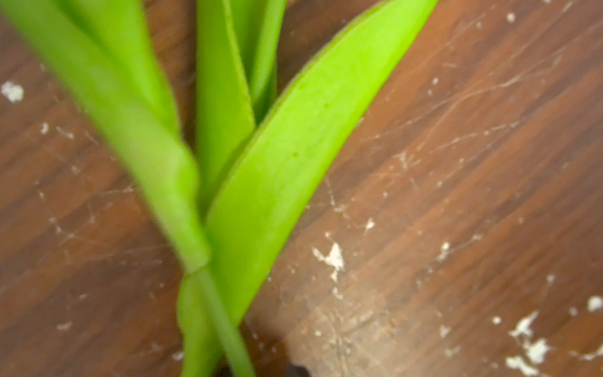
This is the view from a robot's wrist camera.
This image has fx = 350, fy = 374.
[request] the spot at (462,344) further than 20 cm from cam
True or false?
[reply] false
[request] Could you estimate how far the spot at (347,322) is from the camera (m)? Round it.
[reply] about 0.11 m
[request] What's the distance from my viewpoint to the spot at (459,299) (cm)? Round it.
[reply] about 12 cm
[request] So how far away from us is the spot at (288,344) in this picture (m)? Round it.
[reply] about 0.10 m
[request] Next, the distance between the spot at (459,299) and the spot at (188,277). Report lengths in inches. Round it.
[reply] about 3 in
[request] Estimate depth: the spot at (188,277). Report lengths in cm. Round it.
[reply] about 9 cm
